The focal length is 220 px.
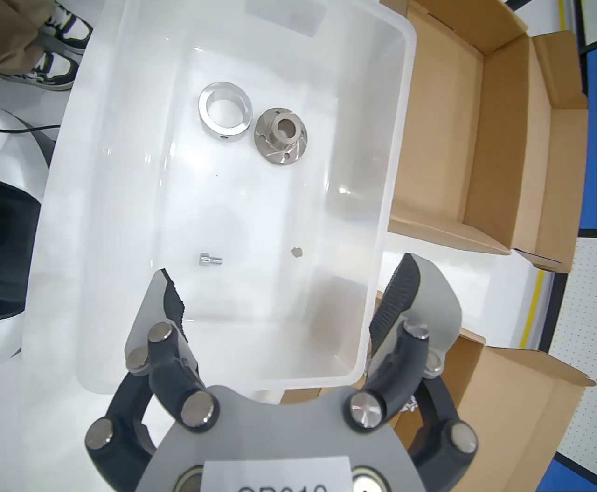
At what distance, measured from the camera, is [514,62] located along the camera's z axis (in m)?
0.282

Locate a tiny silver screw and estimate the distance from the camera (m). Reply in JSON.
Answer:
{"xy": [210, 260], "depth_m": 0.230}

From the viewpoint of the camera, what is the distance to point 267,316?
0.249 m

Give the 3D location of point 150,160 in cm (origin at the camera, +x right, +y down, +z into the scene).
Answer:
(-13.4, -7.8, 20.6)

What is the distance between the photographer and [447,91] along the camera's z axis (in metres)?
0.310

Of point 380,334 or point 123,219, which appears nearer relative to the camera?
point 380,334

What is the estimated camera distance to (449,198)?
0.324 meters

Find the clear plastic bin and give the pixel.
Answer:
(396,140)

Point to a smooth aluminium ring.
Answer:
(225, 110)

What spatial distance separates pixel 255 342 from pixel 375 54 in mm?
292

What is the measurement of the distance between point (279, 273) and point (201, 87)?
0.209 metres

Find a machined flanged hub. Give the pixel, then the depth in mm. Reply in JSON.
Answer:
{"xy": [282, 137], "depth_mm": 220}

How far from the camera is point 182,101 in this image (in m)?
0.212

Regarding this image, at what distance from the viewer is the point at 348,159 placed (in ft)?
0.716

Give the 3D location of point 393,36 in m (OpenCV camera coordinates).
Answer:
(0.082, -0.169, 0.170)

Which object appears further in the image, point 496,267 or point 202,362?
point 496,267

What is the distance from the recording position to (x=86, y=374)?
127 mm

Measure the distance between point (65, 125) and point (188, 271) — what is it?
0.168 m

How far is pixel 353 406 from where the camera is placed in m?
0.054

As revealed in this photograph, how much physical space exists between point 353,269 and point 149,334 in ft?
0.499

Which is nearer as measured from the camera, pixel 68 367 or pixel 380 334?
pixel 380 334
